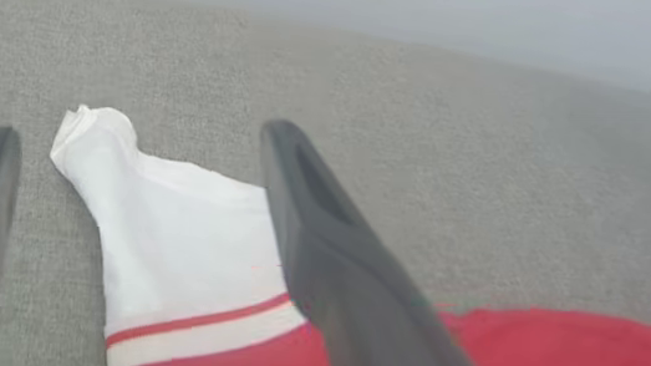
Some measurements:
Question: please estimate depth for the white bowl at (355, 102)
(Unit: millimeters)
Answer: not found

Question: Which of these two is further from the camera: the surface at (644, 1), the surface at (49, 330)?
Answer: surface at (644, 1)

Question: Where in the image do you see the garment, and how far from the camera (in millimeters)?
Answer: (173, 254), 266 millimeters

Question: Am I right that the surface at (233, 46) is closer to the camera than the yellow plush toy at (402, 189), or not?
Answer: not in view

